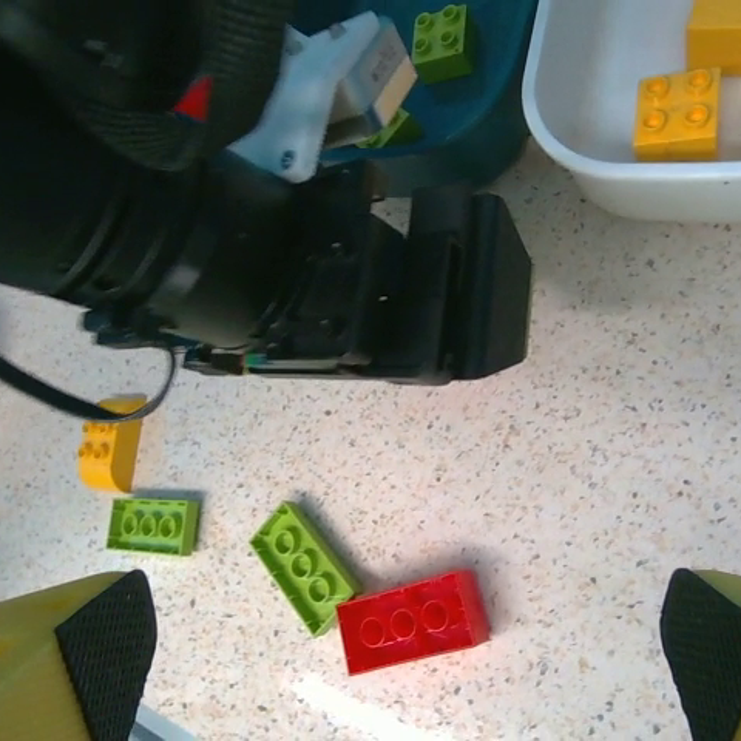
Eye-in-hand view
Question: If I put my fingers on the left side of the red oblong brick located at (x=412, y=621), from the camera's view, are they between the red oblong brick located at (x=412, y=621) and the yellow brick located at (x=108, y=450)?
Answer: Yes

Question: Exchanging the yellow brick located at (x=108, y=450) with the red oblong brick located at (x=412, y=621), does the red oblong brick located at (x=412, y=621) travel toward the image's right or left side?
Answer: Left

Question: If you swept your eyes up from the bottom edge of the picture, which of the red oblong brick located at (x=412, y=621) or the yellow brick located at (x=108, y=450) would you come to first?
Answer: The red oblong brick

